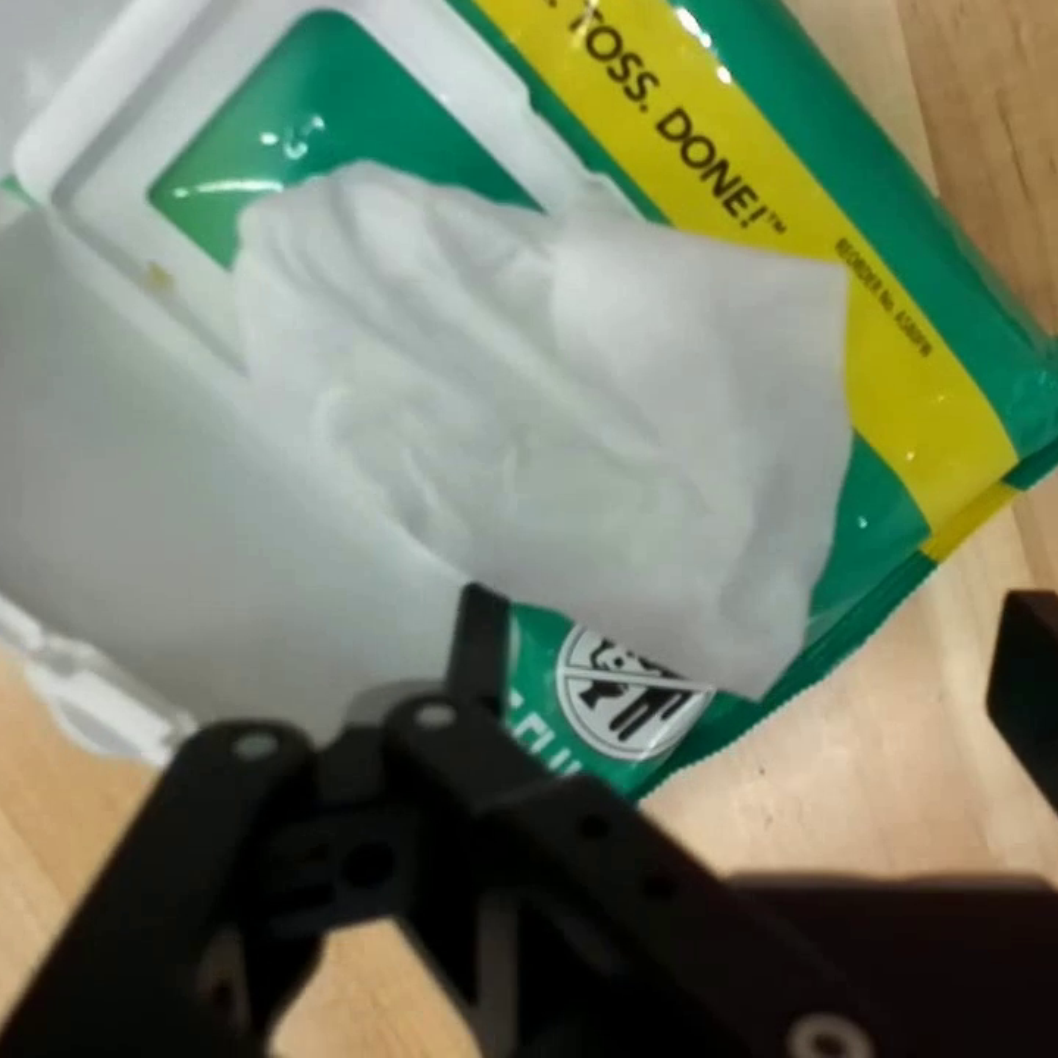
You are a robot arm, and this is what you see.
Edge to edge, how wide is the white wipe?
85 millimeters.
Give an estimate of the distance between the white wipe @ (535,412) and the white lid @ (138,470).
58 millimeters.
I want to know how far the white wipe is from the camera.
145 millimeters.
